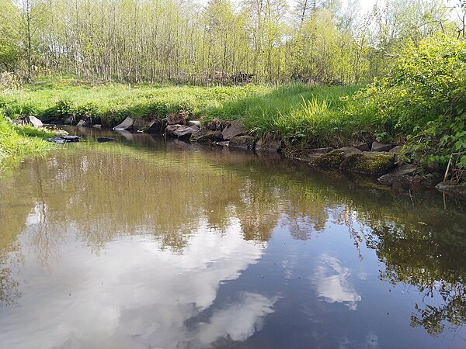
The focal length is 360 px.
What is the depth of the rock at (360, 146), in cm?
623.0
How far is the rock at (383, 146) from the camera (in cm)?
580.1
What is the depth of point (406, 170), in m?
4.95
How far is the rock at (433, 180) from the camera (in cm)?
472.3
